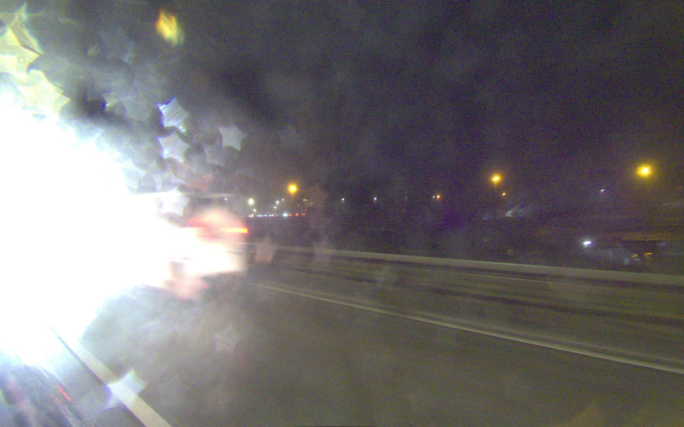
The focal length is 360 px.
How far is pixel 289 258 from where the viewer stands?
8.01 meters

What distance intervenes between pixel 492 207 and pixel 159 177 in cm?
1019

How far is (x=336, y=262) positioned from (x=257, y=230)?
1.64 m

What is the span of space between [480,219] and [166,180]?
9643mm

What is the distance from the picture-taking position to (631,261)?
23.4 feet

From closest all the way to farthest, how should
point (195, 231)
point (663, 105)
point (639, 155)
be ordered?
1. point (195, 231)
2. point (663, 105)
3. point (639, 155)

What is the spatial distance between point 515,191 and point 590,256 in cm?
385

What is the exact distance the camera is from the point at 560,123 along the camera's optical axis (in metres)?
12.4

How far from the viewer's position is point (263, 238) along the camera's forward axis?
258 inches

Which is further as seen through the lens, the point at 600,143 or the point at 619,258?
the point at 600,143

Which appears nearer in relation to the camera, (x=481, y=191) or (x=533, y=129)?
(x=481, y=191)

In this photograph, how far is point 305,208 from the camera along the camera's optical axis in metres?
16.7

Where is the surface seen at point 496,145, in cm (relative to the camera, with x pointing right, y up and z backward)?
(454, 187, -1012)

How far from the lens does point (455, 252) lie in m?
9.60

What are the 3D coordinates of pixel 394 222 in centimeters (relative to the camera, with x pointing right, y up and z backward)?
(195, -34, -1199)

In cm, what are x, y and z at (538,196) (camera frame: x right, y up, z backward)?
(633, 48, -1116)

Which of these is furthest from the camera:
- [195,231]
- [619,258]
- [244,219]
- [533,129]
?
[533,129]

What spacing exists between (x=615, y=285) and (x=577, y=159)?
9110 mm

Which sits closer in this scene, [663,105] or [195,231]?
[195,231]

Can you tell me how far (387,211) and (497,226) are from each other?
3.60 metres

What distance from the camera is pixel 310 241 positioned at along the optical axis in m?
14.0

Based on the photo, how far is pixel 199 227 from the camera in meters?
5.56

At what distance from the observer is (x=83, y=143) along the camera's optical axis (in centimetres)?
289
